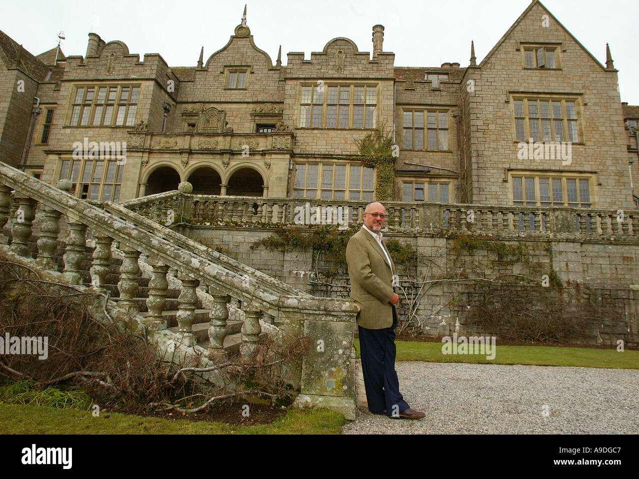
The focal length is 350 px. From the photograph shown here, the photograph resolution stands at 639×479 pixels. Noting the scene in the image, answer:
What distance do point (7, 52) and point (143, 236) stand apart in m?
24.3

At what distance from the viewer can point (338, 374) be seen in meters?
3.42

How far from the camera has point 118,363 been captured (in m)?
3.50

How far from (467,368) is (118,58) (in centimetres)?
2077

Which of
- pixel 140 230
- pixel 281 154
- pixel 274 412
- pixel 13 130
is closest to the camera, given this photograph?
pixel 274 412

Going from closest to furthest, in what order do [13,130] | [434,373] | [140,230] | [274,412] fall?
[274,412] < [140,230] < [434,373] < [13,130]

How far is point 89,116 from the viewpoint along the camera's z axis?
58.0ft

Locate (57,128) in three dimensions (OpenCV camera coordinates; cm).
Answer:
(-1292, -547, 1749)

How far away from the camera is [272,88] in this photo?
18637 mm

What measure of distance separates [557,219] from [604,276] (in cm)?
221

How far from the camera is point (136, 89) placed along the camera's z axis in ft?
58.0

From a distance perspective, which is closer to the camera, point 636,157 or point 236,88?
point 236,88

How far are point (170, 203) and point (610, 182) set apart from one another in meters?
17.8

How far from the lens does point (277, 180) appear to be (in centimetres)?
1494

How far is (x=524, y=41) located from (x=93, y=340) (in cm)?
2063

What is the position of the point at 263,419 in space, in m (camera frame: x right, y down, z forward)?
(-0.51, 1.62, 3.17)

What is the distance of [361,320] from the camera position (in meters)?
3.65

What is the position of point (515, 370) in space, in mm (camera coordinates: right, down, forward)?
(3459, 2312, 6229)

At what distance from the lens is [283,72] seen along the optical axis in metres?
19.0

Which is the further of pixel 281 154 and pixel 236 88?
pixel 236 88

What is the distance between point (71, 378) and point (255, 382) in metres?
1.88

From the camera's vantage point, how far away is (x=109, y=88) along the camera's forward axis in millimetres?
17849

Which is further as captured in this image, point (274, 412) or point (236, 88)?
point (236, 88)
